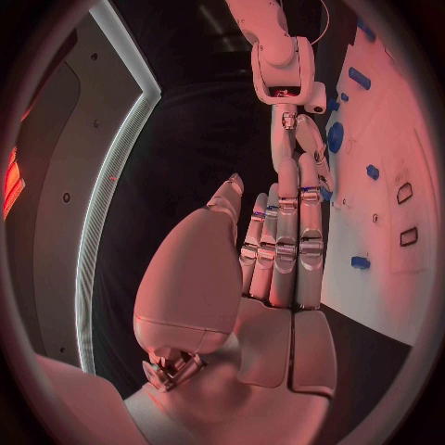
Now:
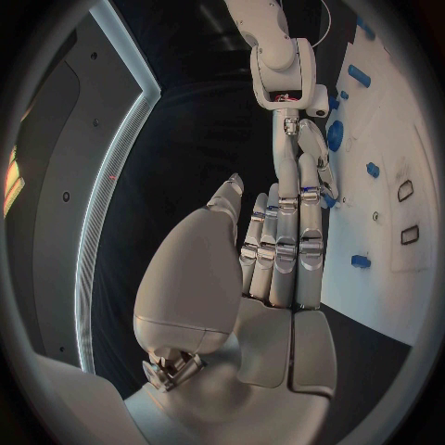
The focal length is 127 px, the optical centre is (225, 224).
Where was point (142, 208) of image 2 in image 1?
[142, 208]
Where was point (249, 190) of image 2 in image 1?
[249, 190]
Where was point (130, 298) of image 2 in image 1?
[130, 298]
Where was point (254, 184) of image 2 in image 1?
[254, 185]
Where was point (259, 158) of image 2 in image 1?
[258, 159]
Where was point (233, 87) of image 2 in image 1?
[232, 88]
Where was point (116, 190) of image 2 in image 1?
[116, 191]
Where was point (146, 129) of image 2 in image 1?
[145, 130]
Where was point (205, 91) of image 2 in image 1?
[205, 92]
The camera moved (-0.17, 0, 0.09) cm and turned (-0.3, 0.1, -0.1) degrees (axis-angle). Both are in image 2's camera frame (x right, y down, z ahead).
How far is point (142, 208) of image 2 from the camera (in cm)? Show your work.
In image 1: (142, 208)
Lens distortion: too large to triangulate
Estimated depth ≈ 72.6 cm
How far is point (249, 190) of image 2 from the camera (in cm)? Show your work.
In image 1: (249, 190)
Lens distortion: too large to triangulate
Estimated depth ≈ 58.6 cm
